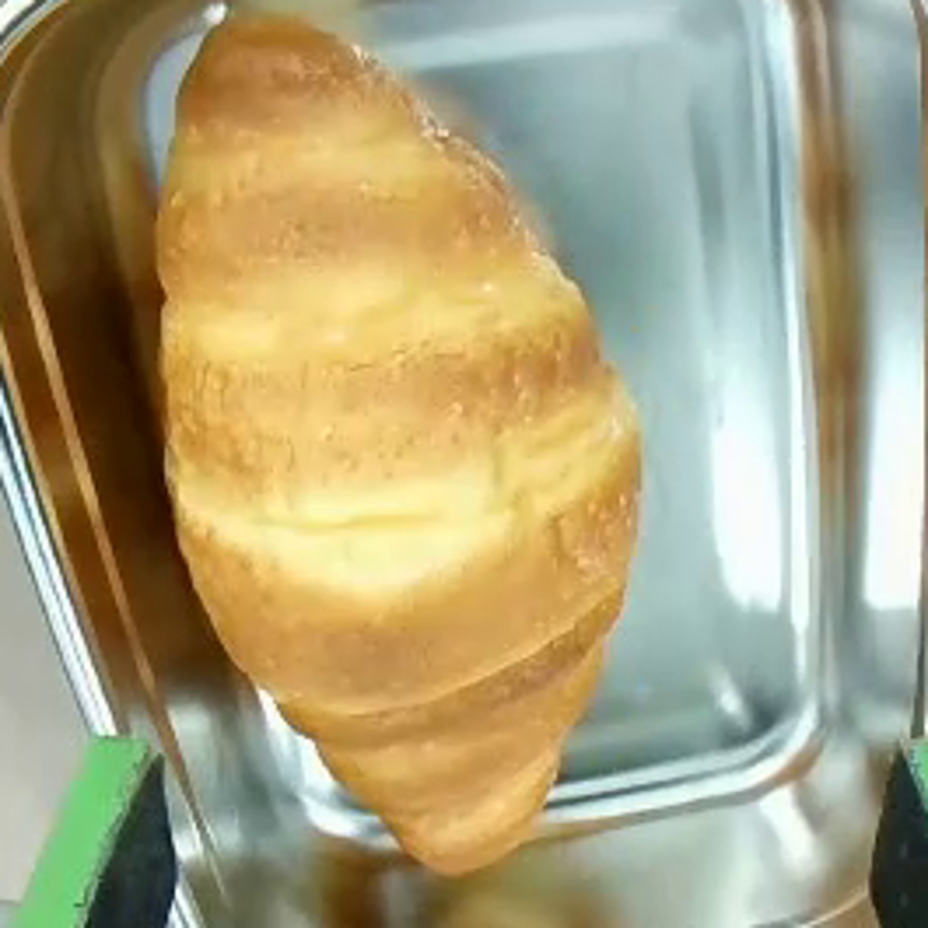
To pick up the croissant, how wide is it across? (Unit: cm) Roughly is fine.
7

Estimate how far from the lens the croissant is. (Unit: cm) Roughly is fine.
16

